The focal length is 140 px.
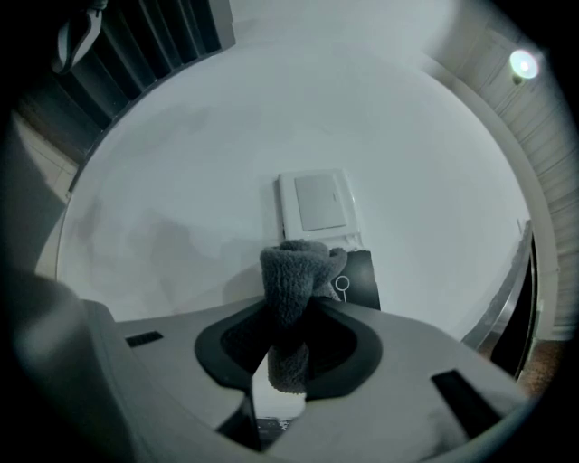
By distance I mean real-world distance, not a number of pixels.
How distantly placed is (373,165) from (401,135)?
0.117 meters

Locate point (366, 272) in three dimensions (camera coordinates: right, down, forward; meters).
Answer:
(0.068, 0.042, 0.109)

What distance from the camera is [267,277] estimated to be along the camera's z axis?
0.273ft

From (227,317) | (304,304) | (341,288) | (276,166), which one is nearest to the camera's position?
(227,317)

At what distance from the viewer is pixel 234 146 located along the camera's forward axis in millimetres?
158

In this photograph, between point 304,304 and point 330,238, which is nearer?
point 304,304

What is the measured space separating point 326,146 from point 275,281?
0.164 meters

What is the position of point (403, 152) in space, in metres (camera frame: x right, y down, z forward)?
(0.170, -0.111, 0.156)

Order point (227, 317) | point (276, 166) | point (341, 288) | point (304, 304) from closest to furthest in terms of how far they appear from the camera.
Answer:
point (227, 317), point (304, 304), point (341, 288), point (276, 166)

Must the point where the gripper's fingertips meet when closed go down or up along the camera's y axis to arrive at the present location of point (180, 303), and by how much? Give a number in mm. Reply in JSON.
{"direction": "down", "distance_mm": 28}

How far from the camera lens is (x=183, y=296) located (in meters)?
0.108

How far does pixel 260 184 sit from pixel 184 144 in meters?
0.166

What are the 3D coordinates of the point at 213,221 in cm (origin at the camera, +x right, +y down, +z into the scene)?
(-7.9, -0.5, 12.9)

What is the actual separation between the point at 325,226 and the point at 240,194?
3.66 inches

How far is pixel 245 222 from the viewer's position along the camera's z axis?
129 millimetres

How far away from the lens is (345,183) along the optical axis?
0.136 m

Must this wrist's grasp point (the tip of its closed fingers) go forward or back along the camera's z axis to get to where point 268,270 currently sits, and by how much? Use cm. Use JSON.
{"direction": "back", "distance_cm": 2.3}

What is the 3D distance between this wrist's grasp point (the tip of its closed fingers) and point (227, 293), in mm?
52

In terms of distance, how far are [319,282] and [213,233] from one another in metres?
0.109

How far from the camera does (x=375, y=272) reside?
0.113 metres

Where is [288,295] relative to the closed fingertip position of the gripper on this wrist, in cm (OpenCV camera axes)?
(0.5, -0.9, -2.6)

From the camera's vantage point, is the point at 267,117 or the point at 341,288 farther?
the point at 267,117

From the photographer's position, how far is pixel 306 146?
0.507 ft

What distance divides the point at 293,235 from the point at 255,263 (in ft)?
0.141

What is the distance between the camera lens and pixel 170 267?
11.6 cm

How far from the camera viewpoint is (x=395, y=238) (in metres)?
0.122
